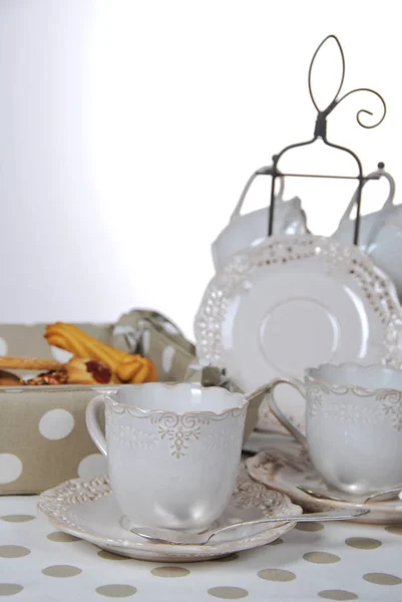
Before the grasp: does the white porcelain teacup located at <170, 450> fit within a 5 inches grip aperture?
yes
Before the grasp: does the curled wire finial located at <336, 96> fit within a 3.6 inches grip aperture?
yes
Determine whether the golden pastry located at <101, 353> or the silver teaspoon located at <209, 534> is closer to the camera. Answer in a sentence.
Of the golden pastry located at <101, 353> and the silver teaspoon located at <209, 534>, the shallower in depth is the silver teaspoon.
